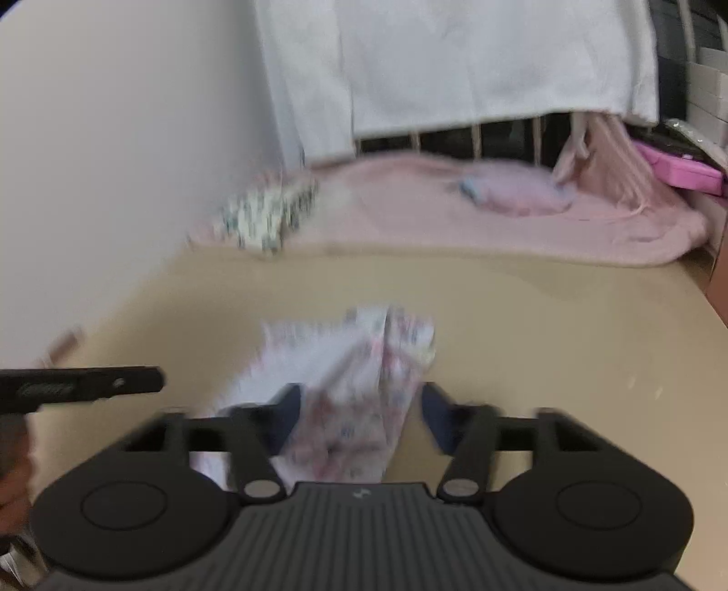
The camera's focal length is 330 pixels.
In the depth comparison of the spot at pixel (475, 65) and the spot at pixel (116, 124), the closer one is the spot at pixel (116, 124).
The Euclidean distance from the spot at pixel (402, 134) to the spot at pixel (553, 349) measures 23 inches.
The camera sees the spot at pixel (553, 349) at a depth of 10 inches.
The Euclidean distance from the spot at pixel (202, 72) to the spot at pixel (475, 65) measures 22 inches.
Looking at the spot at pixel (402, 134) and the spot at pixel (582, 118), the one further back is the spot at pixel (402, 134).
The distance of the spot at pixel (116, 124) from the spot at pixel (318, 214) is about 16 inches.
Seen from the camera, the spot at pixel (318, 214) lies at a depth of 21 inches.
The depth of the spot at pixel (202, 72) is 22 inches.
